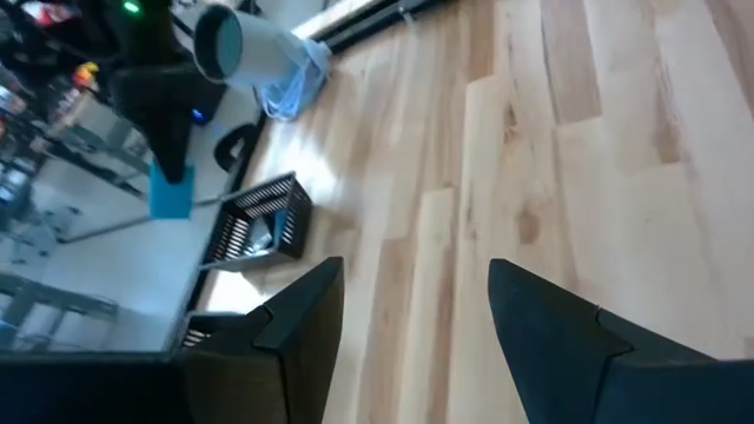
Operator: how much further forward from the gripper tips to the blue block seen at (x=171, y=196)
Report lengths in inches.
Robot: 9.0
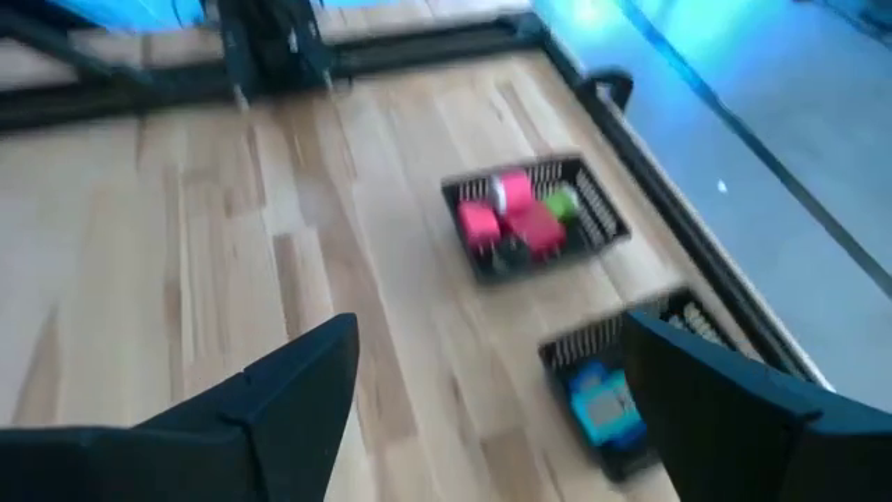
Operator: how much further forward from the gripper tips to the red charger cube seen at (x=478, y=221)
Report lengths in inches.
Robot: 12.9
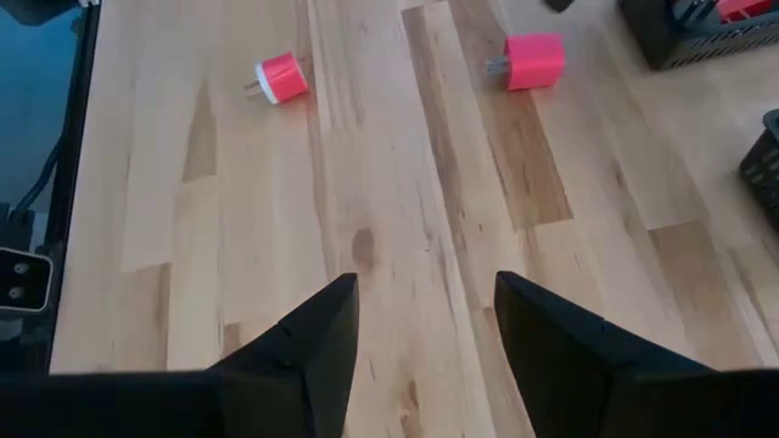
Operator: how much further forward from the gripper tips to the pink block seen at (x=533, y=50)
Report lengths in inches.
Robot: 8.9
